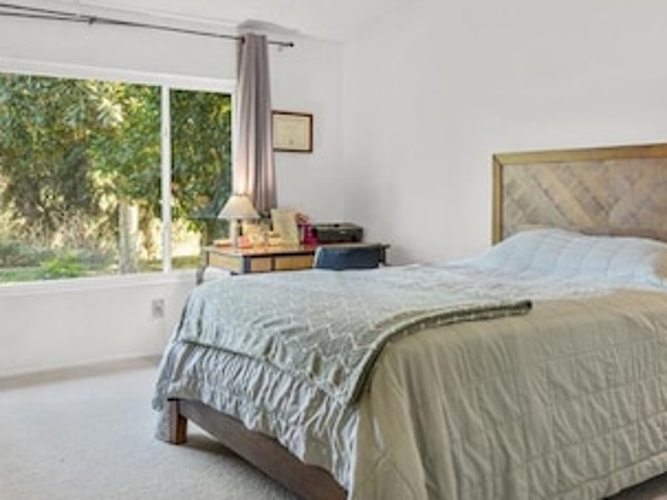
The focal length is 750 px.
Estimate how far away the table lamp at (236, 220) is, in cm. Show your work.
Edges: (253, 204), (228, 240)
True size: about 30.2 cm
Size in pixels = sqrt((253 - 228)^2 + (240 - 204)^2) = 44 px
Depth = focal length * true size / size in pixels = 750 * 30.2 / 44 = 514.8 cm
